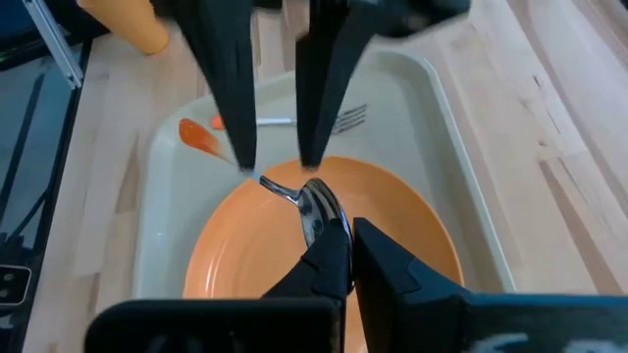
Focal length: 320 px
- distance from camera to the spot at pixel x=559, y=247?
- 27 cm
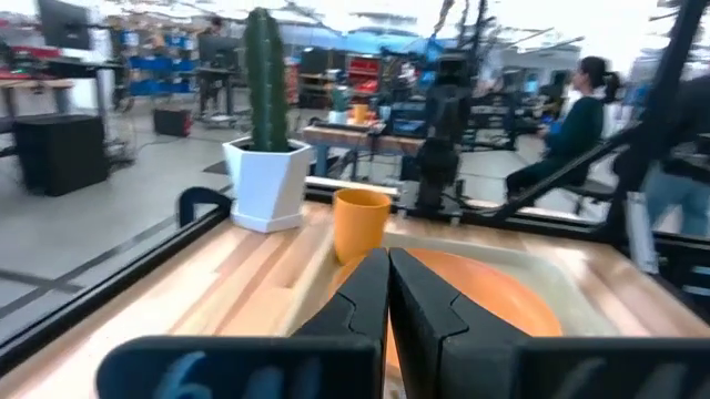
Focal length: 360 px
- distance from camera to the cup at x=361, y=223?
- 48 cm
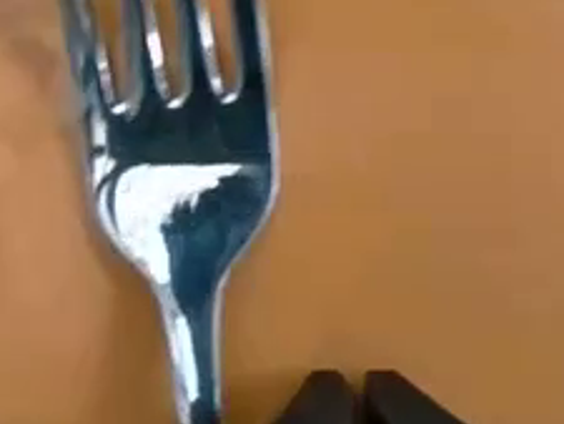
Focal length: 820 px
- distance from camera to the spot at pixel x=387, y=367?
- 10 cm
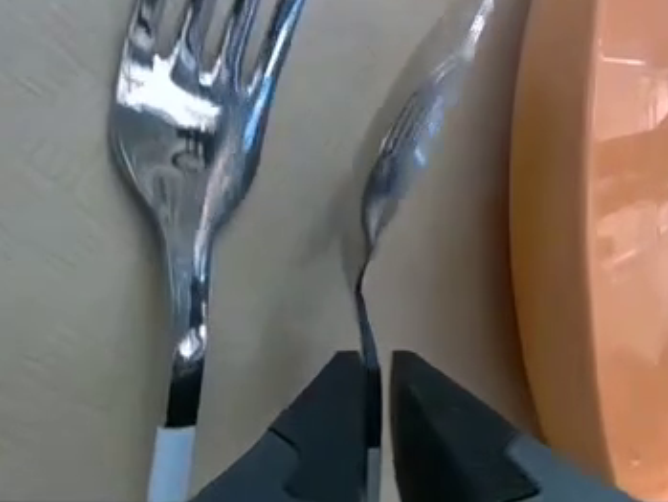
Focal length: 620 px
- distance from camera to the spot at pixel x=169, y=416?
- 9 cm
